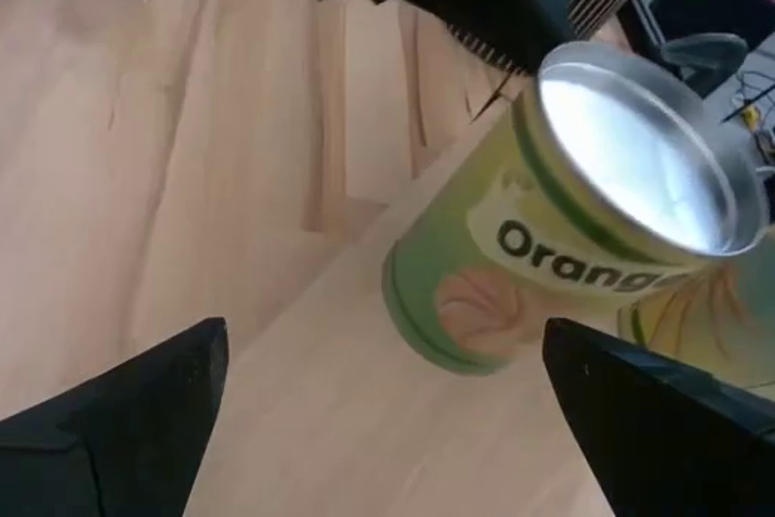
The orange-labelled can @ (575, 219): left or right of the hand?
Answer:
right
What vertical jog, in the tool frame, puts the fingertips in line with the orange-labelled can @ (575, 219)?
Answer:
2.3 cm up
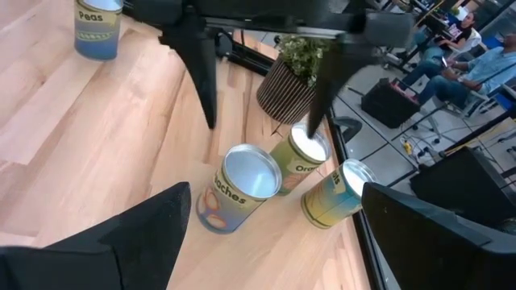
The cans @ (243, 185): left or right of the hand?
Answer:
left
